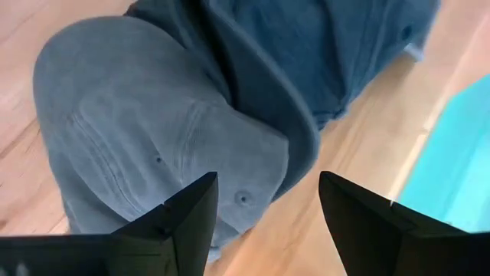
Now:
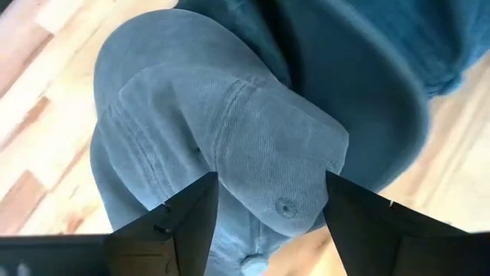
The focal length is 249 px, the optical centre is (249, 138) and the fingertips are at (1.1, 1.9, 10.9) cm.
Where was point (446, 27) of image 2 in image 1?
[337, 74]
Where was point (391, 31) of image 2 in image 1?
[300, 71]
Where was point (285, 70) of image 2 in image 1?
[227, 92]
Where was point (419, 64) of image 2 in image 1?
[319, 96]
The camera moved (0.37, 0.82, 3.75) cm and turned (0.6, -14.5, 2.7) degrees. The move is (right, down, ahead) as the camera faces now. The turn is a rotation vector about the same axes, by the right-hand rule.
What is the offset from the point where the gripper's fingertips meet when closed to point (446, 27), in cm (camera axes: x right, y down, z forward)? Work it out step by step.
In image 1: (337, 74)
Lens distortion: small
Without the rotation = (337, 74) rotated by (-0.6, 14.5, -2.7) degrees = (413, 62)
Shift in y = 62 − 27 = 35 px
Pixels from centre = 62 − 138 = -76 px
Depth = (focal length × move down − pixels from centre × move ahead) ÷ shift = (249 × 0.82 − (-76) × 3.75) ÷ 35 = (204.18 − (-285)) ÷ 35 = 489.18 ÷ 35 = 14.0 cm
Right of the camera = (x − centre x) × depth ÷ focal length = (446 − 249) × 14.0 ÷ 249 = 11.1 cm
Down from the camera = (y − centre y) × depth ÷ focal length = (27 − 138) × 14.0 ÷ 249 = -6.2 cm
Offset = (right, down, depth) − fingertips = (11.1, -6.2, 14.0) − (1.1, 1.9, 10.9) = (10.0, -8.1, 3.1) cm
Is that point where the fingertips would close? no
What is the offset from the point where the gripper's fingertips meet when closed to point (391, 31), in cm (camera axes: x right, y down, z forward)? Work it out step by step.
In image 1: (300, 71)
Lens distortion: small
Without the rotation = (300, 71) rotated by (-0.6, 14.5, -2.7) degrees = (367, 64)
Shift in y = 64 − 31 = 33 px
Pixels from centre = 64 − 138 = -74 px
Depth = (focal length × move down − pixels from centre × move ahead) ÷ shift = (249 × 0.82 − (-74) × 3.75) ÷ 33 = (204.18 − (-277.5)) ÷ 33 = 481.68 ÷ 33 = 14.6 cm
Right of the camera = (x − centre x) × depth ÷ focal length = (391 − 249) × 14.6 ÷ 249 = 8.3 cm
Down from the camera = (y − centre y) × depth ÷ focal length = (31 − 138) × 14.6 ÷ 249 = -6.3 cm
Offset = (right, down, depth) − fingertips = (8.3, -6.3, 14.6) − (1.1, 1.9, 10.9) = (7.2, -8.2, 3.7) cm
Is that point where the fingertips would close? no
